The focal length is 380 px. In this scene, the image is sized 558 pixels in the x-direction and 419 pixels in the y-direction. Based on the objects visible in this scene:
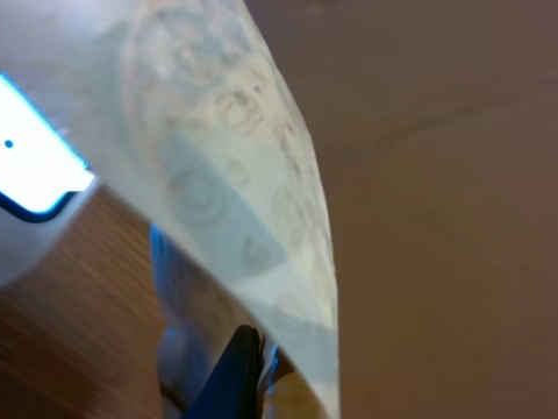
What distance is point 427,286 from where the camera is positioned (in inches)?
13.62

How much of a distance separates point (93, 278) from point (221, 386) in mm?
255

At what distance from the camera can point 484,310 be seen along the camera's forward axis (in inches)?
13.82

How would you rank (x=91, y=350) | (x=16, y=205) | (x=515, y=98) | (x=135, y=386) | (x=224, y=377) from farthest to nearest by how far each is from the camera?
1. (x=135, y=386)
2. (x=91, y=350)
3. (x=515, y=98)
4. (x=16, y=205)
5. (x=224, y=377)

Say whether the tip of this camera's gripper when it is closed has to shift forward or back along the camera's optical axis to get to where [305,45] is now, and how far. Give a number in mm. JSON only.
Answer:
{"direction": "forward", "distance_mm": 144}

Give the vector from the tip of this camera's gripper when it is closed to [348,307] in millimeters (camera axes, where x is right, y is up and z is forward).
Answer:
(73, -65, 288)

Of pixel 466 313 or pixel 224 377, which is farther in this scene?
pixel 466 313

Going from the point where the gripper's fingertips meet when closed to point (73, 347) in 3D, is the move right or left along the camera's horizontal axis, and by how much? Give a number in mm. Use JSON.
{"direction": "left", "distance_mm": 138}

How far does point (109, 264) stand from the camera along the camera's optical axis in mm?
296

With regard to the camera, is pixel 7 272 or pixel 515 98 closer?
pixel 7 272

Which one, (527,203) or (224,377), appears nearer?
(224,377)

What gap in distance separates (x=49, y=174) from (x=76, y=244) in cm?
9.3

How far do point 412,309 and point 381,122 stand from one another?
7.77 inches

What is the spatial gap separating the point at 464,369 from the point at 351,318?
13.9 centimetres

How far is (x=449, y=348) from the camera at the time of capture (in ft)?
1.289

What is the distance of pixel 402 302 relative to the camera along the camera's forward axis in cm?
36.3

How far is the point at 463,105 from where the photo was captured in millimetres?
244

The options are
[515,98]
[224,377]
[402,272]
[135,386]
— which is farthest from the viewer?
[402,272]

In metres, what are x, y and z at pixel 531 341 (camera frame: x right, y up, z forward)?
(0.239, -0.125, 0.363)

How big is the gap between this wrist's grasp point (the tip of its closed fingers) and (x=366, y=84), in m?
0.200

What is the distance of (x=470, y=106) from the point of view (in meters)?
0.243

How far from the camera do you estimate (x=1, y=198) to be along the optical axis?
18.3 centimetres

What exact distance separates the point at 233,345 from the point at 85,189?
0.175m

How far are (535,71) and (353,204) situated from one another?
0.144 metres

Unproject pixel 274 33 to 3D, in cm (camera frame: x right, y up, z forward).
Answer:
(-0.3, 11.1, 23.7)

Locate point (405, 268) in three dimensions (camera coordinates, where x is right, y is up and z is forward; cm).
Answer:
(11.1, -5.2, 33.7)

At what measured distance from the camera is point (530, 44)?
0.711ft
